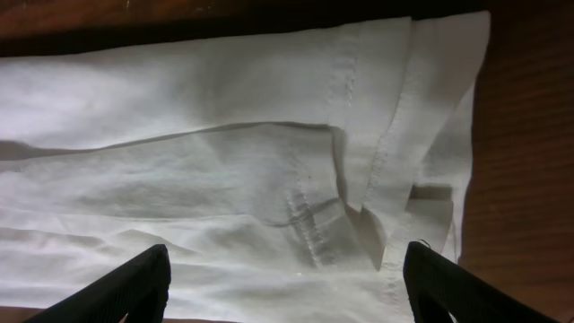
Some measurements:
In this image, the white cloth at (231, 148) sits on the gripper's left.
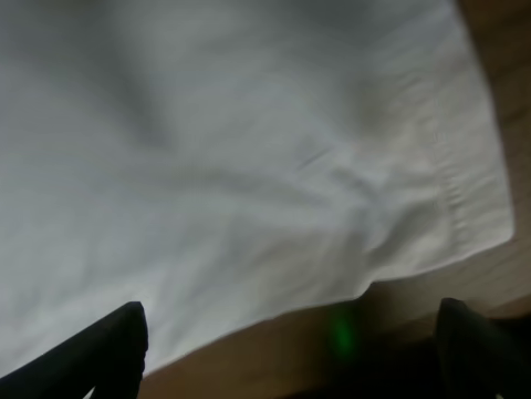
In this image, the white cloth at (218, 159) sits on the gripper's left.
